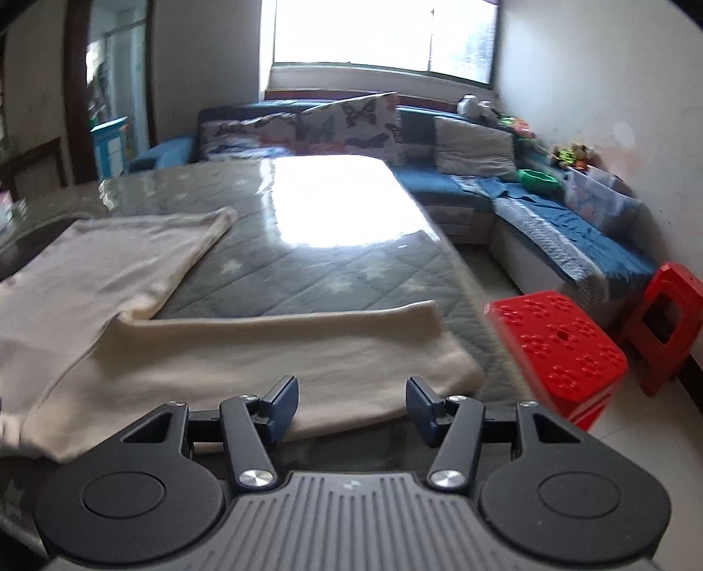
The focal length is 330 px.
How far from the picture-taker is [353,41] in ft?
7.03

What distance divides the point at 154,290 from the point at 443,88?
3018mm

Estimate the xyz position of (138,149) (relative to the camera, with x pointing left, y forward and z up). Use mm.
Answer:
(2807, 3294, 2038)

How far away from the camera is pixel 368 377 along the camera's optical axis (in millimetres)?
192

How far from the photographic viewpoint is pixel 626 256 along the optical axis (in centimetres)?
112.7

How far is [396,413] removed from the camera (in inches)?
6.79

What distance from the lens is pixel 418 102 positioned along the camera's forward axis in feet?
7.33

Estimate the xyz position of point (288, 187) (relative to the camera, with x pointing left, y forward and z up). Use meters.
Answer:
(0.093, 0.461, 0.174)

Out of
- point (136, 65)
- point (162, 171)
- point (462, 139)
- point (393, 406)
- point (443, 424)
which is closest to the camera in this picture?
point (443, 424)

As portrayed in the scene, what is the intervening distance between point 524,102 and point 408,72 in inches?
40.70

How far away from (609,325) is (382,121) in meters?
1.70

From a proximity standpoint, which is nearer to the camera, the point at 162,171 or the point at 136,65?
the point at 162,171

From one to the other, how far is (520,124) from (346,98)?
1365 mm

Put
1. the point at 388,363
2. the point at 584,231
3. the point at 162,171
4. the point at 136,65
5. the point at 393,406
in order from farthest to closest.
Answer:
the point at 136,65
the point at 584,231
the point at 162,171
the point at 388,363
the point at 393,406

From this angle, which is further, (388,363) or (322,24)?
(322,24)

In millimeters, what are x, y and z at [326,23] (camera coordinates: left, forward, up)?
(209, 2013, 2387)

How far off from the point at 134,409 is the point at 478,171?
6.992 ft

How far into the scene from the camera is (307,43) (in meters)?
2.12

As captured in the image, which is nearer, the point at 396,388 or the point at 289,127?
the point at 396,388

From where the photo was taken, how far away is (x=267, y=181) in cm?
48.9

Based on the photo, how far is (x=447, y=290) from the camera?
0.28 meters

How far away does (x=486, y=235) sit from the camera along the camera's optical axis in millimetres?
1678

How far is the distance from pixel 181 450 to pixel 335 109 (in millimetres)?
2071
